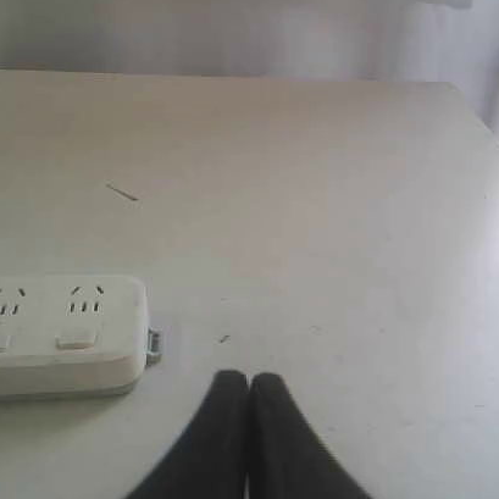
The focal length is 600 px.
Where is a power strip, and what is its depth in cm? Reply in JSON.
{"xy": [64, 334], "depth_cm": 29.0}
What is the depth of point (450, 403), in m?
0.306
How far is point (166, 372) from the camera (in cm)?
32.2
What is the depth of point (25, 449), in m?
0.283
